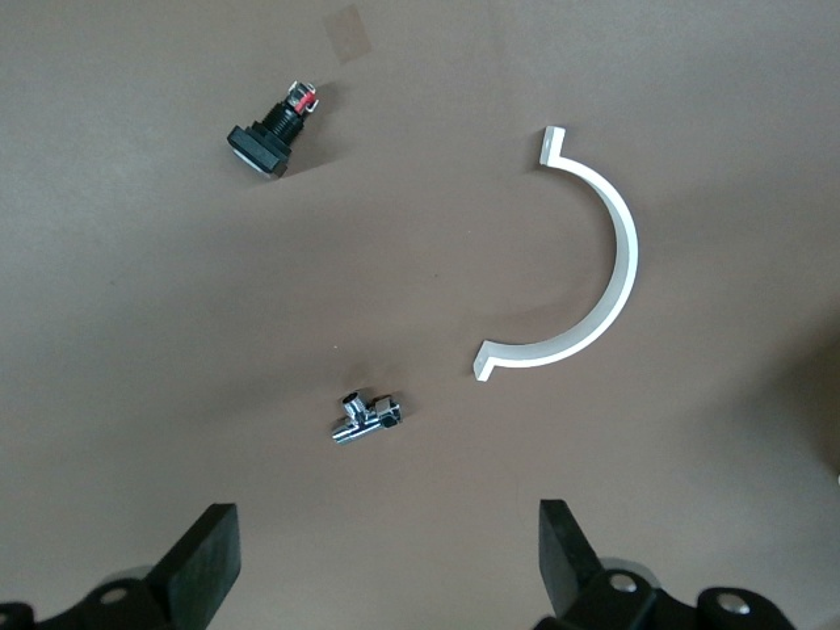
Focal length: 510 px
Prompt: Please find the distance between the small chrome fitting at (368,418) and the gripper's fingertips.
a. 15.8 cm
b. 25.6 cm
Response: b

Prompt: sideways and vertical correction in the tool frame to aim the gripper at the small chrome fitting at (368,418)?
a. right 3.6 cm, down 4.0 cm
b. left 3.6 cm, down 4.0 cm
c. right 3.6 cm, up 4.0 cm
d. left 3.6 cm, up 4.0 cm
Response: b

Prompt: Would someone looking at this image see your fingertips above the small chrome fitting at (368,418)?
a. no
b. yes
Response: a

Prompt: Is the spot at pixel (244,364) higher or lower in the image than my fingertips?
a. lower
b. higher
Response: b

